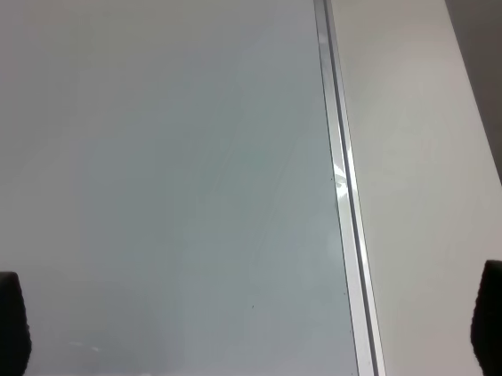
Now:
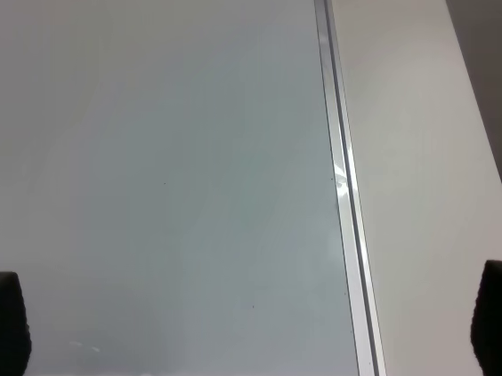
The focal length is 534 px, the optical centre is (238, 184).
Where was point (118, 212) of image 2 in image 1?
[118, 212]
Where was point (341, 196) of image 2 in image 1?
[340, 196]
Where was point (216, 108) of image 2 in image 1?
[216, 108]
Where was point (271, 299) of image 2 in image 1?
[270, 299]
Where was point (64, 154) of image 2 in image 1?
[64, 154]
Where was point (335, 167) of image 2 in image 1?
[334, 167]
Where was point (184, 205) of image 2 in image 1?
[184, 206]
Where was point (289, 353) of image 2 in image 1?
[289, 353]
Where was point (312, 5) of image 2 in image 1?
[312, 7]
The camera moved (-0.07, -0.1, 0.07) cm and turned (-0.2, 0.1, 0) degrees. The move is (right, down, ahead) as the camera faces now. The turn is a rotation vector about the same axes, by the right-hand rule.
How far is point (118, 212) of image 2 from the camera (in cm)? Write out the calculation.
Same point in image 1: (118, 212)
Lens distortion: small
With the camera's turn undone = (118, 212) rotated by (0.2, -0.1, 0) degrees = (117, 210)
Parallax in y = 210 - 212 = -2 px, too small to triangulate
Depth by eye ≈ 40.9 cm
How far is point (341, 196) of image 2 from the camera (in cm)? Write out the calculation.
Same point in image 1: (340, 196)
Lens distortion: small
With the camera's turn undone = (340, 196) rotated by (0.2, -0.1, 0) degrees = (339, 194)
Parallax in x = 339 - 341 = -2 px, too small to triangulate
Depth by eye ≈ 42.6 cm
